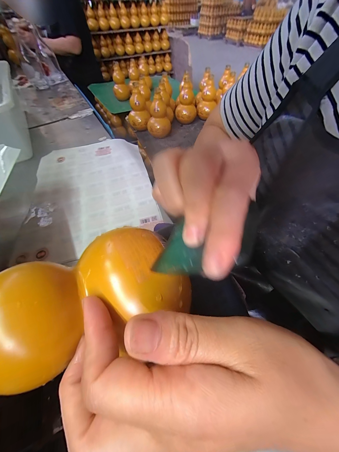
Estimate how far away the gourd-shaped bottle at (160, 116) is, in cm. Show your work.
Opposite edges: (161, 95), (154, 137)
True size ≈ 17.7 cm
Size in pixels = √((161 - 154)² + (137 - 95)²) = 43 px
Focal length ≈ 180 px
Distance from the camera = focal length × true size / size in pixels = 180 × 17.7 / 43 = 74.1 cm
